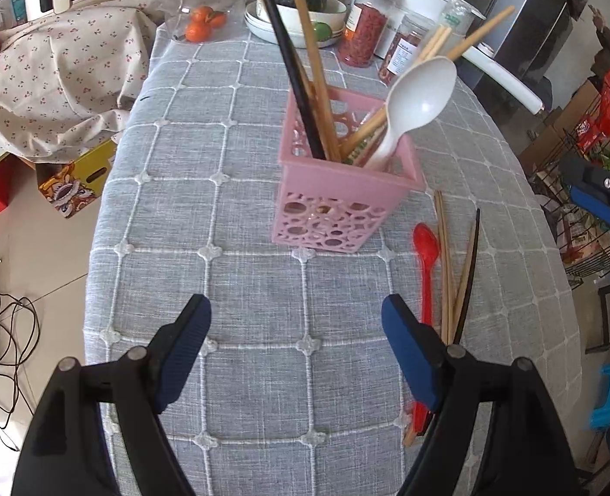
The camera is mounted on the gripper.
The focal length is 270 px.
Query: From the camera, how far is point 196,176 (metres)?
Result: 0.213 metres.
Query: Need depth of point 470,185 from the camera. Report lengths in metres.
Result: 0.285 metres.
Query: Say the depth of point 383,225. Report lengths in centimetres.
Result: 23.1 centimetres.
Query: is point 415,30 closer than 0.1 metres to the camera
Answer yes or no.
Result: No.
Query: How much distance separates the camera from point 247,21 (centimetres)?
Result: 30.0 centimetres.
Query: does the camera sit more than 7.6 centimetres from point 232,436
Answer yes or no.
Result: Yes.
